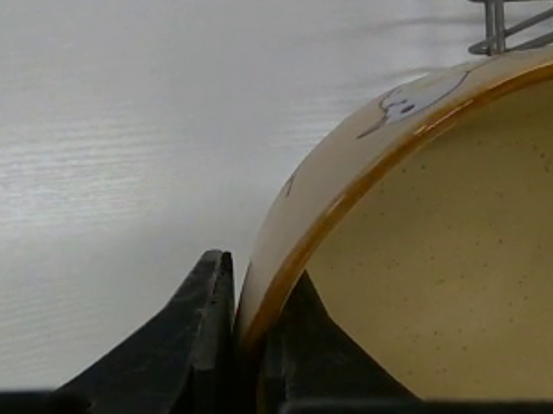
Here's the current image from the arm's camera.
* **lens-to-point at (221, 300) distance:** 0.115 metres
* **the point at (119, 138) camera range:** 0.389 metres
* **the point at (93, 15) to the point at (406, 200) depth separation:** 0.232 metres
